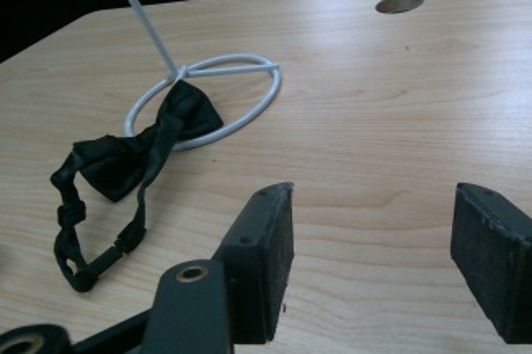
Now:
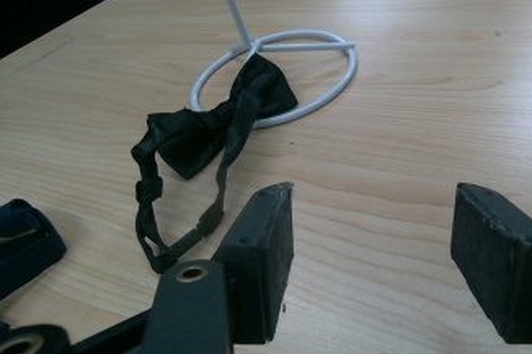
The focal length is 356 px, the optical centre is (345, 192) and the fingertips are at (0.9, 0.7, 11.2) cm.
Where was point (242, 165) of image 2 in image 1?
[166, 185]
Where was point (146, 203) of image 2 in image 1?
[67, 226]
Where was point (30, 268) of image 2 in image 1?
out of view
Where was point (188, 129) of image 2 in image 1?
[110, 154]
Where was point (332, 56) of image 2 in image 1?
[258, 77]
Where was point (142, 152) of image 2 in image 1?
[60, 178]
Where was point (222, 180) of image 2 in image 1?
[141, 199]
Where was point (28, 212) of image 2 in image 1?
out of view
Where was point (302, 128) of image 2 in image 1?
[225, 146]
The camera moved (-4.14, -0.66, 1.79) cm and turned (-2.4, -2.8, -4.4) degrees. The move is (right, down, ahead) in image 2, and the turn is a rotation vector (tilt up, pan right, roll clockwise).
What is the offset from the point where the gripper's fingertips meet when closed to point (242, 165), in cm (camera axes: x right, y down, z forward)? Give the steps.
Same point in image 1: (166, 185)
Lens distortion: small
Corrected for the turn = (166, 185) rotated by (2.4, 2.8, 4.4) degrees = (188, 158)
Parallax in x = 188 - 242 = -54 px
Pixels from centre = 188 - 345 = -157 px
Depth = (focal length * move right - pixels from centre * move ahead) / parallax = (356 * (-4.14) - (-157) * 1.79) / (-54) = (-1473.84 - (-281.03)) / (-54) = -1192.81 / (-54) = 22.1 cm
Right of the camera = (x - centre x) * depth / focal length = (242 - 345) * 22.1 / 356 = -6.4 cm
Down from the camera = (y - centre y) * depth / focal length = (165 - 192) * 22.1 / 356 = -1.7 cm
From the fingertips = (right, down, depth) - fingertips = (-6.4, -1.7, 22.1) - (0.9, 0.7, 11.2) = (-7.3, -2.4, 10.9) cm
Would the fingertips close on that exact spot? no
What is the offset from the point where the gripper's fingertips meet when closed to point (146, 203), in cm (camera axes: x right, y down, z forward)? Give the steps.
Same point in image 1: (67, 226)
Lens distortion: small
Corrected for the turn = (67, 226) rotated by (2.4, 2.8, 4.4) degrees = (93, 190)
Parallax in x = 93 - 146 = -53 px
Pixels from centre = 93 - 345 = -252 px
Depth = (focal length * move right - pixels from centre * move ahead) / parallax = (356 * (-4.14) - (-252) * 1.79) / (-53) = (-1473.84 - (-451.08)) / (-53) = -1022.76 / (-53) = 19.3 cm
Right of the camera = (x - centre x) * depth / focal length = (146 - 345) * 19.3 / 356 = -10.8 cm
Down from the camera = (y - centre y) * depth / focal length = (203 - 192) * 19.3 / 356 = 0.6 cm
From the fingertips = (right, down, depth) - fingertips = (-10.8, 0.6, 19.3) - (0.9, 0.7, 11.2) = (-11.7, -0.1, 8.1) cm
Would the fingertips close on that exact spot? no
